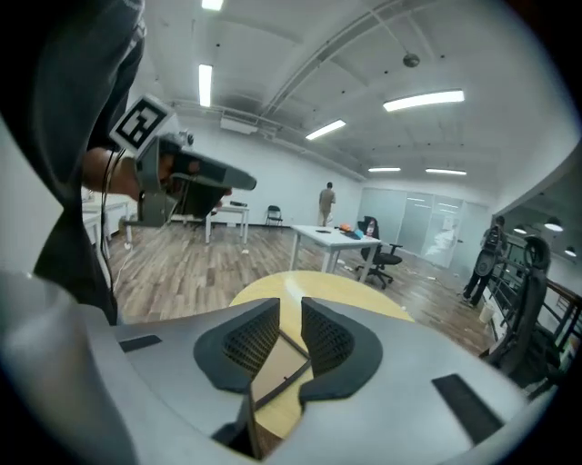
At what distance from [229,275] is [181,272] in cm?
63.5

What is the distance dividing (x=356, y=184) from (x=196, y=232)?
6.831 m

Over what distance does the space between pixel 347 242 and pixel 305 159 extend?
4518 mm

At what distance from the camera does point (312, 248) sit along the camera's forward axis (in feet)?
10.758

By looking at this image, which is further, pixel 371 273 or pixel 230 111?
pixel 230 111

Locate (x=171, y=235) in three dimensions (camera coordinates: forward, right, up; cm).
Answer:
(241.7, -251.8, -10.8)

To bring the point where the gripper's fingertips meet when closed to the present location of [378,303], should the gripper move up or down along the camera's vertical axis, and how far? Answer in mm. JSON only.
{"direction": "down", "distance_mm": 235}

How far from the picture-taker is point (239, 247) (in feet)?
8.628

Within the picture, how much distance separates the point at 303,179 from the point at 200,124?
3809 millimetres

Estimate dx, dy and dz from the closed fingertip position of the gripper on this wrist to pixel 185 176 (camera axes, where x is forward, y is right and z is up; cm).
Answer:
(2.4, -11.3, 11.5)

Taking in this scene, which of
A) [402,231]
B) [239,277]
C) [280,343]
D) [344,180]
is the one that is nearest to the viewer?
[280,343]

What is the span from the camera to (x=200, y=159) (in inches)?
5.09

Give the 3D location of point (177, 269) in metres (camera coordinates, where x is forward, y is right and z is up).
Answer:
(1.477, -1.456, -0.507)

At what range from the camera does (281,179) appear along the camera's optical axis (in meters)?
4.532

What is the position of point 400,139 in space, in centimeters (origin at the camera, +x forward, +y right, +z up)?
(318.6, 355.9, 292.2)

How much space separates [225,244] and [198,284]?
133.5cm

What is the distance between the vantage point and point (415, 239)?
4.092 metres

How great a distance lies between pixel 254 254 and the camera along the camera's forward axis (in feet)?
7.935

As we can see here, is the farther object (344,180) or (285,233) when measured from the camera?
(344,180)

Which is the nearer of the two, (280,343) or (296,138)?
(280,343)

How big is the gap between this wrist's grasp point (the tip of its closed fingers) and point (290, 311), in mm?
344

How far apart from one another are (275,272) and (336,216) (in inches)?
193.42

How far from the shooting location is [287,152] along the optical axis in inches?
172.19

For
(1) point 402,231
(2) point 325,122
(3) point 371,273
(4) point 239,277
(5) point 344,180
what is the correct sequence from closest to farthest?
(4) point 239,277 → (3) point 371,273 → (2) point 325,122 → (1) point 402,231 → (5) point 344,180

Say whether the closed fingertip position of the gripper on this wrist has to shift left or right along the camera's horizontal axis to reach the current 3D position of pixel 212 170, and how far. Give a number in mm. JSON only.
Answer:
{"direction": "left", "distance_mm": 81}

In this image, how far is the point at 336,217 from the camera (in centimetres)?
607.1

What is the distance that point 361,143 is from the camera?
14.047ft
